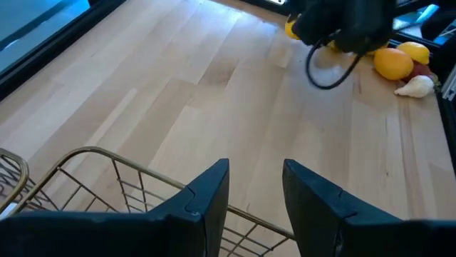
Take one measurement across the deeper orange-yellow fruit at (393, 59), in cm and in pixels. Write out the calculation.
Real span ≈ 6.4 cm
Edge pixels: (393, 48), (393, 79)
Span in the image = 79 - 48 = 31 px
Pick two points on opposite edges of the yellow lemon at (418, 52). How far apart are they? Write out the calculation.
Real span ≈ 6.3 cm
Edge pixels: (404, 43), (429, 59)
Span in the image = √((429 - 404)² + (59 - 43)²) = 30 px
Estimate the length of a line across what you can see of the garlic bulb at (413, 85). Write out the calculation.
Real span ≈ 3.9 cm
Edge pixels: (410, 80), (419, 97)
Span in the image = √((419 - 410)² + (97 - 80)²) = 19 px
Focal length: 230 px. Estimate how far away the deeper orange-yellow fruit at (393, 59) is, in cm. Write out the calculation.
Depth = focal length · real span / span in the image = 230 · 6.4 / 31 = 47.5 cm
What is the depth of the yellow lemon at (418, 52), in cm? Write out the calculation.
Depth = focal length · real span / span in the image = 230 · 6.3 / 30 = 48.3 cm
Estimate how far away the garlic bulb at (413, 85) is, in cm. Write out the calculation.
Depth = focal length · real span / span in the image = 230 · 3.9 / 19 = 47.2 cm
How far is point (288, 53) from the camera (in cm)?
50.5
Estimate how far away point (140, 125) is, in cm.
35.5
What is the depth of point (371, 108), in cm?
45.3
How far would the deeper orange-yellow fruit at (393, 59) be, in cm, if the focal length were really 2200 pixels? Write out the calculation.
Depth = focal length · real span / span in the image = 2200 · 6.4 / 31 = 454.2 cm
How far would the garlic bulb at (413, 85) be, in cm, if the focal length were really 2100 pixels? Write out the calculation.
Depth = focal length · real span / span in the image = 2100 · 3.9 / 19 = 431.1 cm
